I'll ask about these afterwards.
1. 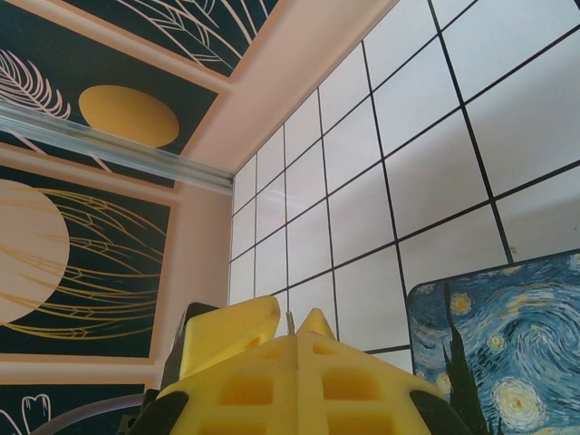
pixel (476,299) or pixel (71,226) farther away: pixel (71,226)
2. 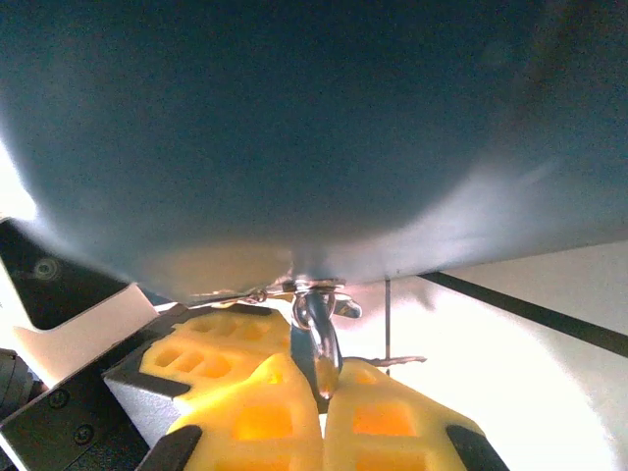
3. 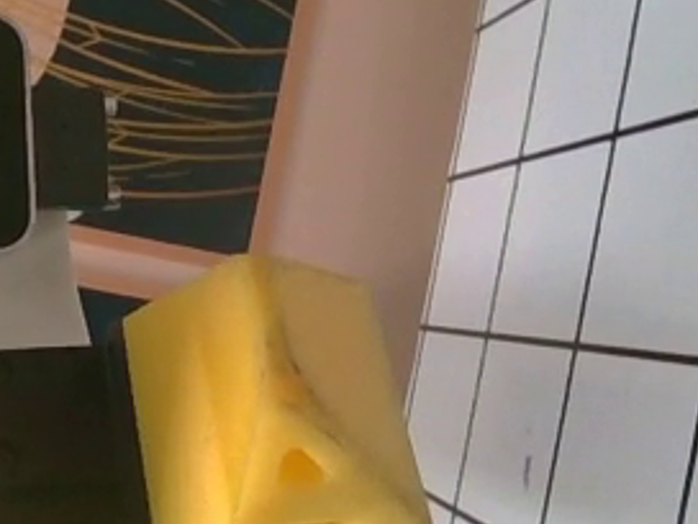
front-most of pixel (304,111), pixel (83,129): pixel (83,129)
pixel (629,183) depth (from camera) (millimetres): 474
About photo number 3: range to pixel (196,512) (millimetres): 117
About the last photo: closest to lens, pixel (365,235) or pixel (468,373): pixel (468,373)
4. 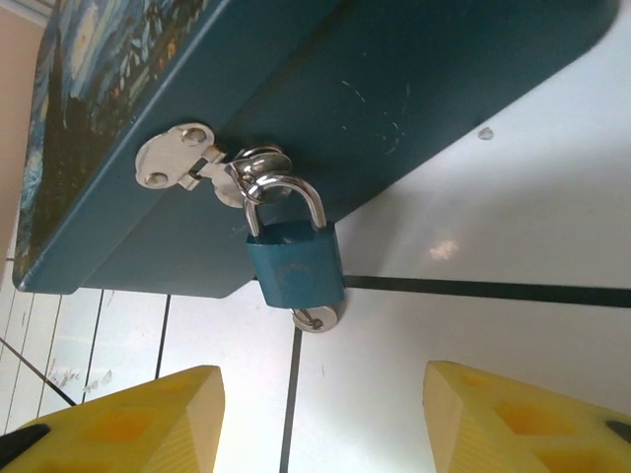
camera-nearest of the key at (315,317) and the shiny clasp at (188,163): shiny clasp
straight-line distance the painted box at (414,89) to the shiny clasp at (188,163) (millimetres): 53
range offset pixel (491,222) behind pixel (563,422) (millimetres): 34
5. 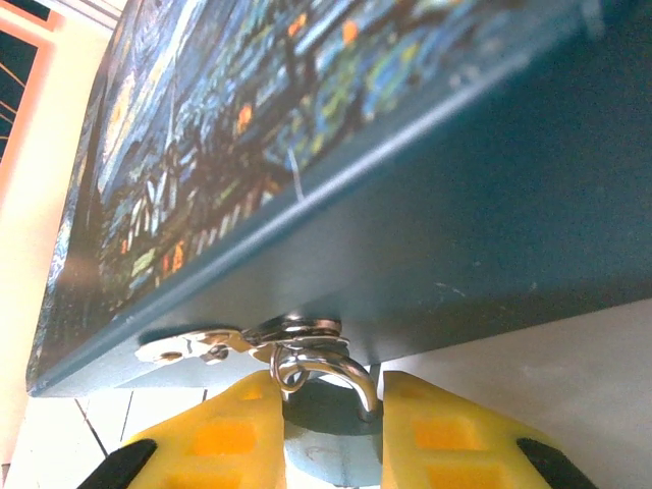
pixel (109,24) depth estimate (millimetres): 662
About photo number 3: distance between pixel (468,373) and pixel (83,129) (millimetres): 442
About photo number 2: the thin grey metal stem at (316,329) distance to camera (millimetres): 89
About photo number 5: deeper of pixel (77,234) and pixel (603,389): pixel (77,234)
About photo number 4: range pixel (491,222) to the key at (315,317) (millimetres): 60
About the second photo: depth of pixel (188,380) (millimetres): 117
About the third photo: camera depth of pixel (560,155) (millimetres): 546
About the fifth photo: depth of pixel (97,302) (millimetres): 79
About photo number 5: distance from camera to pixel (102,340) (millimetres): 71
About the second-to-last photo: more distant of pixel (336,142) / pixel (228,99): pixel (336,142)
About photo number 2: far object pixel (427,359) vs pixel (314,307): pixel (427,359)
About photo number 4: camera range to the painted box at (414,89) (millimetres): 88
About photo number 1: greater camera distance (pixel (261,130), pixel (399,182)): pixel (261,130)
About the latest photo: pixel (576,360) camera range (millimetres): 79
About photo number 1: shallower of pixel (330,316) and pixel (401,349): pixel (401,349)
